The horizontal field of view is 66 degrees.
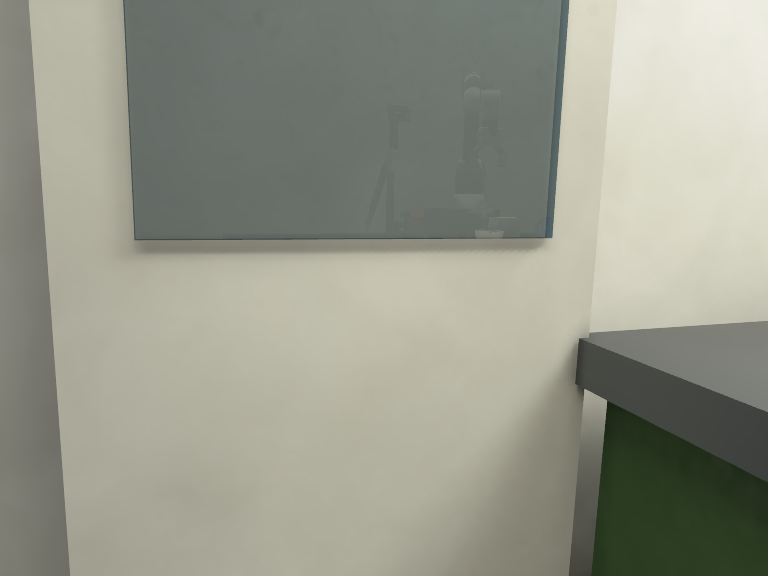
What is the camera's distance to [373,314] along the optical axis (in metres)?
0.861

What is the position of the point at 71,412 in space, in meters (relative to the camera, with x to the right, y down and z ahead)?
(-0.399, 0.159, 0.750)

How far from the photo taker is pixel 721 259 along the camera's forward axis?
4.991 ft

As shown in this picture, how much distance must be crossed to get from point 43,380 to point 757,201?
169.6 centimetres

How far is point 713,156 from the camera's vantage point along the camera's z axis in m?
1.457

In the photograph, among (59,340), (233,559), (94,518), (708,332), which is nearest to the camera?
(59,340)

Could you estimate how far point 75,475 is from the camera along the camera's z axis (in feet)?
2.508

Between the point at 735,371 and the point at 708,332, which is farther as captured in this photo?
the point at 708,332

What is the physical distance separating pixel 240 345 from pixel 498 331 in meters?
0.400

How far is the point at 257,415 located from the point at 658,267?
3.578ft

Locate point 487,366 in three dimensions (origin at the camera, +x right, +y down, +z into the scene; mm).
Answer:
(165, 125, 938)

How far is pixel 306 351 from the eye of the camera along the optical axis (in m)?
0.837

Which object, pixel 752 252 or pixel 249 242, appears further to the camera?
pixel 752 252

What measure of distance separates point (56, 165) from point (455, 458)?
2.304ft

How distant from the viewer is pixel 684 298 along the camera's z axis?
1503 mm

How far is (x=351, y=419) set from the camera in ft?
2.878

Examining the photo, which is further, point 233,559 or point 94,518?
point 233,559

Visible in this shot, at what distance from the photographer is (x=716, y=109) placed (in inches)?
56.52

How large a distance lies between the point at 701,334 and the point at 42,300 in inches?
45.68

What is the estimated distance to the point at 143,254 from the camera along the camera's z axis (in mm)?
747

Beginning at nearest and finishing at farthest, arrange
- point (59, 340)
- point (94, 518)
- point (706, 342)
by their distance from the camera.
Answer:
point (59, 340) < point (94, 518) < point (706, 342)

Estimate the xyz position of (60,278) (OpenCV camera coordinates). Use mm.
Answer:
(-397, -12, 721)

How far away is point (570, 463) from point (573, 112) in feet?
1.936
